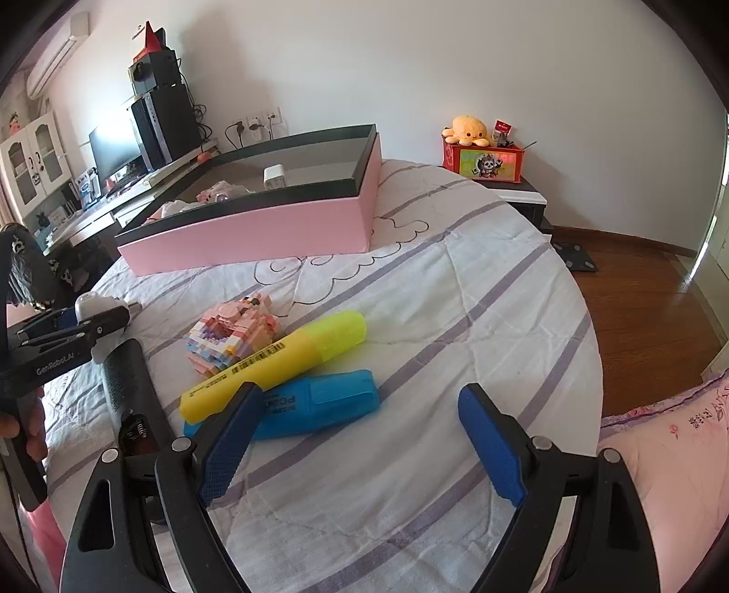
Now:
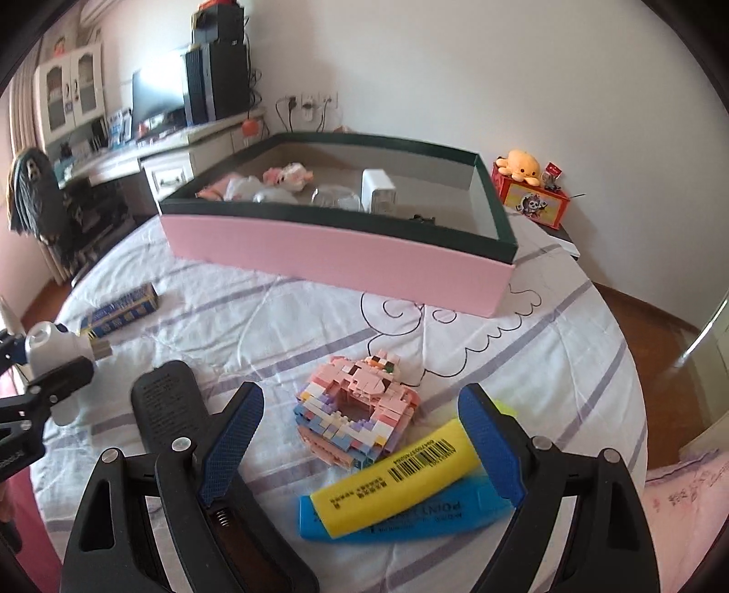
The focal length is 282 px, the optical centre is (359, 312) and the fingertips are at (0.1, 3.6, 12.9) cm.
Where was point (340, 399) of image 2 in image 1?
[218, 330]
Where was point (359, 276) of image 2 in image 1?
[254, 249]
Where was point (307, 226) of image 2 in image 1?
[209, 220]
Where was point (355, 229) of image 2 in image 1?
[239, 212]
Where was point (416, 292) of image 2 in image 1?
[295, 247]
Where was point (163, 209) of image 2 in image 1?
[120, 241]
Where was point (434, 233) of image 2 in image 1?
[290, 193]
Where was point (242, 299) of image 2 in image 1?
[175, 289]
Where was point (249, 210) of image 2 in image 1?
[172, 223]
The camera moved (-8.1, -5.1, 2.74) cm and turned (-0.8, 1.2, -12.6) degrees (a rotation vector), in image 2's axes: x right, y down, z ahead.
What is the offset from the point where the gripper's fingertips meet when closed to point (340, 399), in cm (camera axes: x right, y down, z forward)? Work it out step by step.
Same point in image 1: (218, 330)
Lens distortion: too large to triangulate
Depth by eye ≈ 12.3 cm
Right of the camera = (x - centre x) · depth / focal length = (340 - 359) · 12.3 / 282 = -0.8 cm
Down from the camera = (y - centre y) · depth / focal length = (399 - 312) · 12.3 / 282 = 3.8 cm
From the fingertips = (right, down, depth) - fingertips = (-0.8, 3.8, 12.3) - (0.1, 3.6, 12.9) = (-0.9, 0.2, -0.6) cm
Would closing now pinch that exact spot? yes
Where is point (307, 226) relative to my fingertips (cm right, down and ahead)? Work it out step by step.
Same point in image 1: (209, 220)
Lens distortion: too large to triangulate
Depth by eye ≈ 17.0 cm
Right of the camera ≈ -3.3 cm
Down from the camera ≈ -5.5 cm
From the fingertips = (right, down, depth) - fingertips = (-3.3, -5.5, 17.0) - (0.1, 3.6, 12.9) = (-3.4, -9.1, 4.1) cm
Would closing now pinch that exact spot? no
